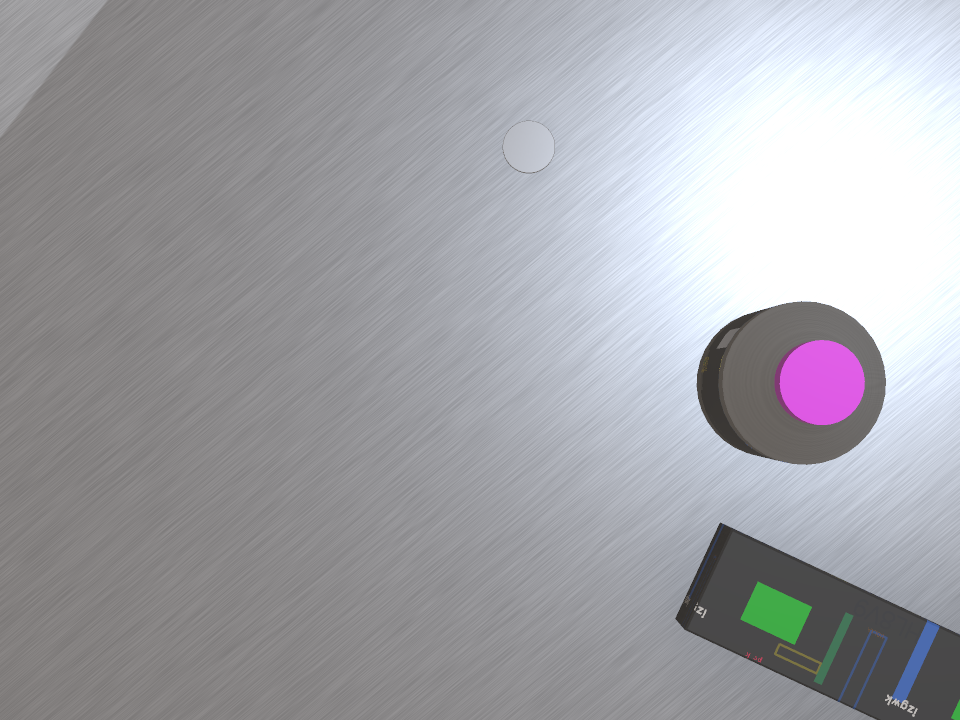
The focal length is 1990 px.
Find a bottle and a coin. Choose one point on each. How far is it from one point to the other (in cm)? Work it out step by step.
Bottle: pixel (792, 383), depth ≈ 70.0 cm
Coin: pixel (528, 147), depth ≈ 82.7 cm
Gap across the image ≈ 13.2 cm
Depth gap = 82.7 - 70.0 = 12.7 cm
Straight-line distance = √(gap across the image² + depth gap²) = √(13.2² + 12.7²) = 18.3 cm
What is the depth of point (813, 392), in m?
0.700
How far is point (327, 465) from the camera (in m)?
0.827
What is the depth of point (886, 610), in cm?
78.6
